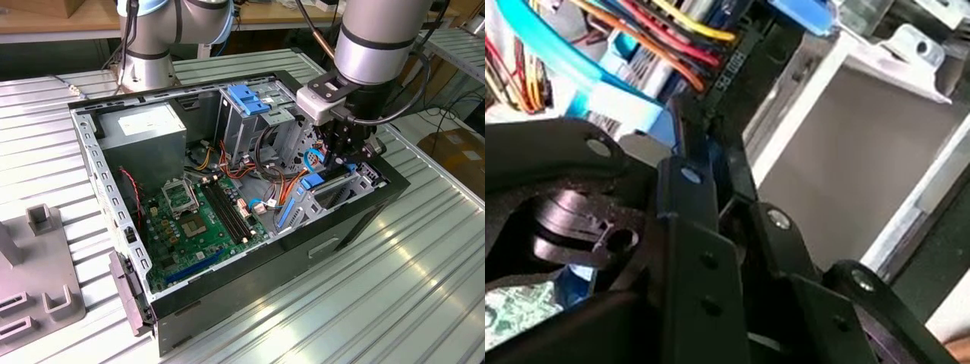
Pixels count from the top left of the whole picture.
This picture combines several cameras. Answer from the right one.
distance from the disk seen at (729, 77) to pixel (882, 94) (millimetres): 112
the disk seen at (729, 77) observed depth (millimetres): 159
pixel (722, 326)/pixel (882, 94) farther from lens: pixel (882, 94)
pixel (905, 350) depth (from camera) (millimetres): 111
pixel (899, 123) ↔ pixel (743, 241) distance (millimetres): 127
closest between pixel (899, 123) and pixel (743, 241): pixel (743, 241)
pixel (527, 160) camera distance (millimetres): 95
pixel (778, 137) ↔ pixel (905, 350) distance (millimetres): 81
